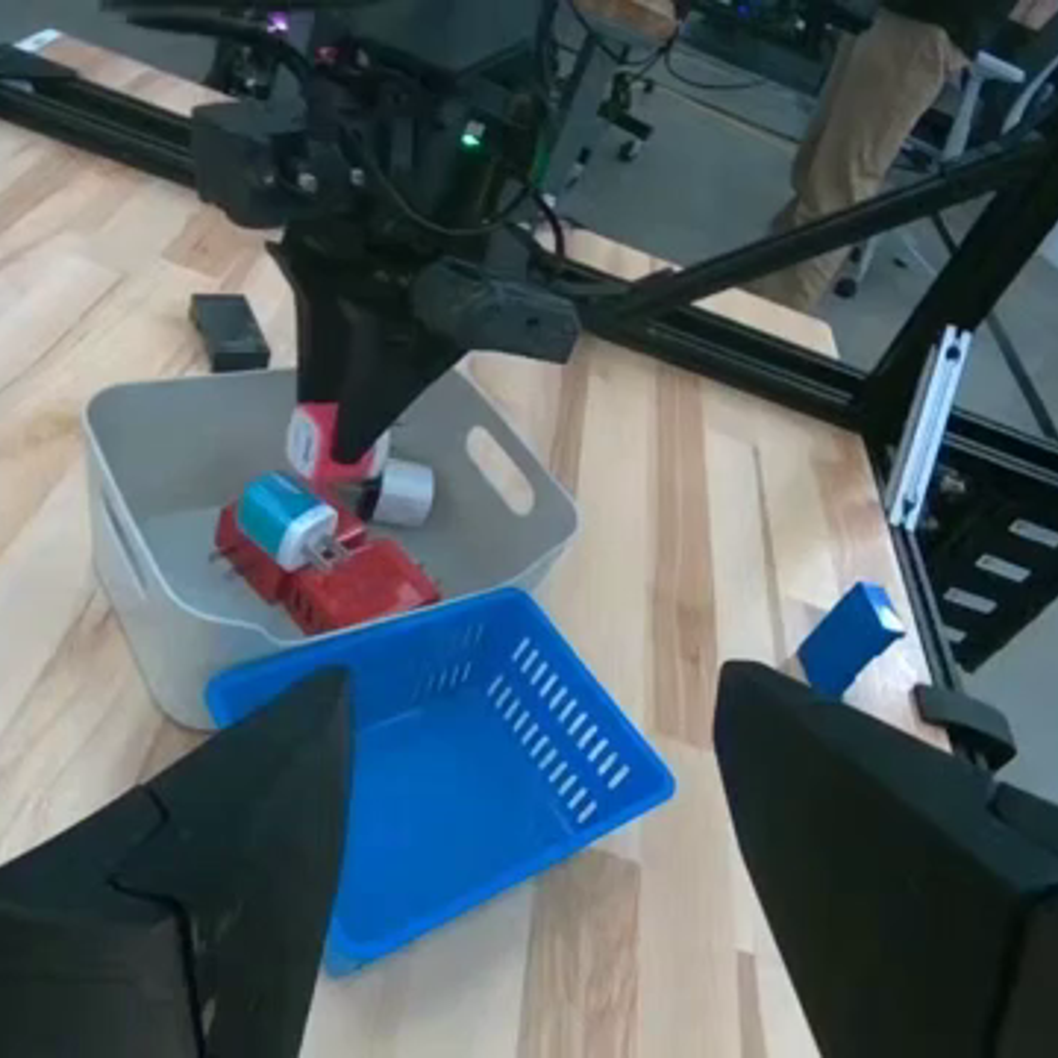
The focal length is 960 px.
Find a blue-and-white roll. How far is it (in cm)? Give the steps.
Pixel: (286, 524)
Edges: (247, 483), (326, 554)
Span in the image = sqrt((326 - 247)^2 + (554 - 483)^2) = 106 px
Real span ≈ 4.7 cm
Depth = focal length * real span / span in the image = 960 * 4.7 / 106 = 42.6 cm
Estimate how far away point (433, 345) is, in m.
0.376
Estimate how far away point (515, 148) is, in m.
0.344
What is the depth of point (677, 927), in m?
0.398
